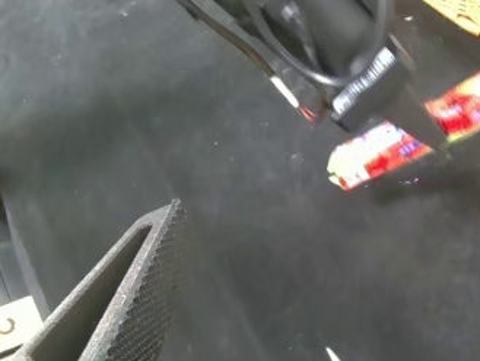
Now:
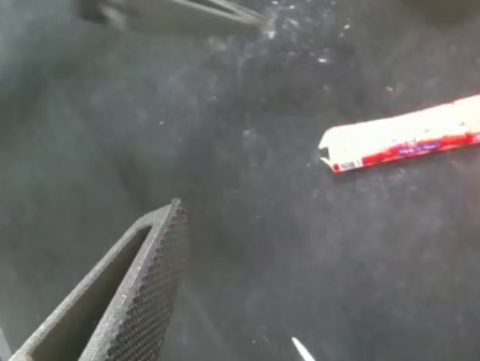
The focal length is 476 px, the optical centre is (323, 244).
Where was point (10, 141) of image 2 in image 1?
[77, 153]
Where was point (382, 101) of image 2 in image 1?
hidden
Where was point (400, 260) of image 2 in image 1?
[432, 281]
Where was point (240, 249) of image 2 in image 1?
[281, 262]
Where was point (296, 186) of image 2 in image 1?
[338, 207]
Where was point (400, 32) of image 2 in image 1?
[441, 73]
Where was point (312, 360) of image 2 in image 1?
out of view
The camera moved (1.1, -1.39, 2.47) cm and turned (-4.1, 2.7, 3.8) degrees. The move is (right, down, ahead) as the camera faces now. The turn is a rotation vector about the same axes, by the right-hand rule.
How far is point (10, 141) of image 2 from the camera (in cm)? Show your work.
Match in image 1: (77, 153)
Lens distortion: small
Corrected for the turn = (77, 153) rotated by (4.1, -2.7, -3.8) degrees = (37, 132)
Disparity in x = 37 - 10 = 27 px
Pixels from centre = 37 - 323 = -286 px
Depth = (focal length × move right - pixels from centre × move ahead) / disparity = (476 × 1.1 - (-286) × 2.47) / 27 = (523.6 - (-706.42)) / 27 = 1230.02 / 27 = 45.6 cm
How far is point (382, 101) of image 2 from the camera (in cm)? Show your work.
Match in image 1: hidden, so can't triangulate
Depth ≈ 36.6 cm
